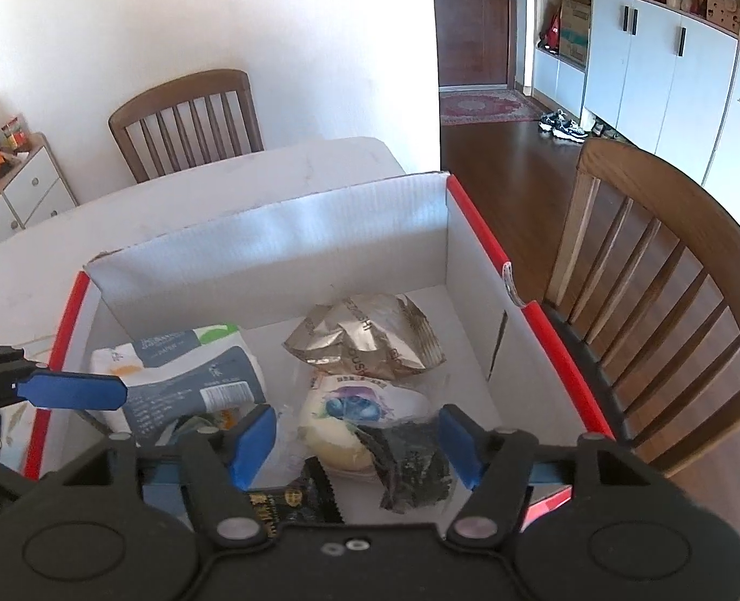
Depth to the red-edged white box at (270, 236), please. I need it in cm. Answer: The camera is 26.8 cm from the red-edged white box at (270, 236).
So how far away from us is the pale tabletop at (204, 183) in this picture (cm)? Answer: I'd say 51.1 cm.
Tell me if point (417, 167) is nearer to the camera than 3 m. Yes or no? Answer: yes
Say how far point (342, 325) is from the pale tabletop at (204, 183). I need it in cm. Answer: About 37.9 cm apart.
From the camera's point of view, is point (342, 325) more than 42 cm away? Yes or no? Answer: no
